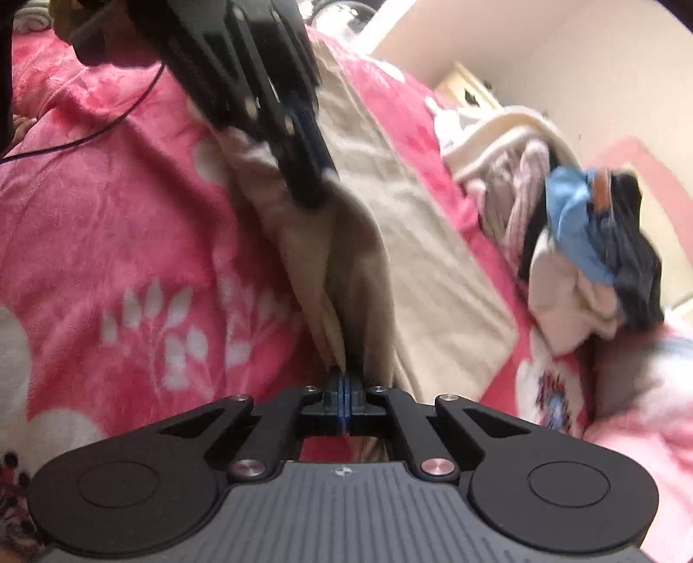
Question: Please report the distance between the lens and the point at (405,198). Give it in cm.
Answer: 30 cm

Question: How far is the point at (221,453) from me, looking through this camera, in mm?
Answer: 66 mm

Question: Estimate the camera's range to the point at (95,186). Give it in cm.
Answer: 16 cm

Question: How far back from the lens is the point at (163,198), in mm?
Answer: 181 mm

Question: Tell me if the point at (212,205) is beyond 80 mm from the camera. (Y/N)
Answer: Y

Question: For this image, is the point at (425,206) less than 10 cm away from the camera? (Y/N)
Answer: N

